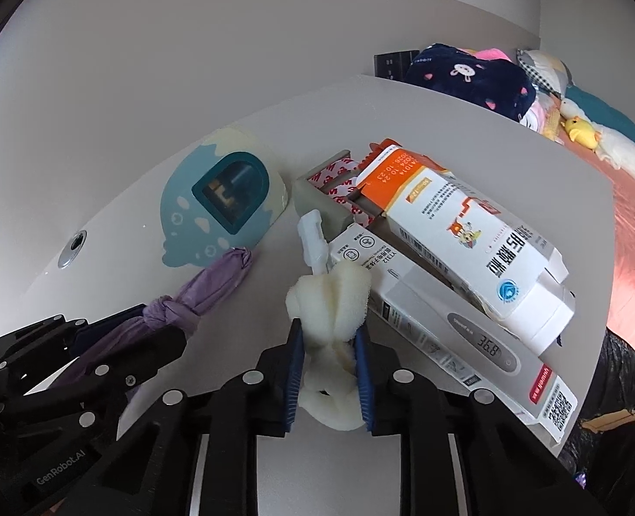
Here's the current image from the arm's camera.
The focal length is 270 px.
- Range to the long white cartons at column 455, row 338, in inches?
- 4.0 in
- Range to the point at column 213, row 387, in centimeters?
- 13.0 cm
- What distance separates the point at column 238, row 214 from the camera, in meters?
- 0.178 m
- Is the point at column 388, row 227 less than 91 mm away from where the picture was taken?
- nope
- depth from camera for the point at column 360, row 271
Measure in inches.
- 4.5 in
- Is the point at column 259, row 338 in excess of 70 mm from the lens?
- yep
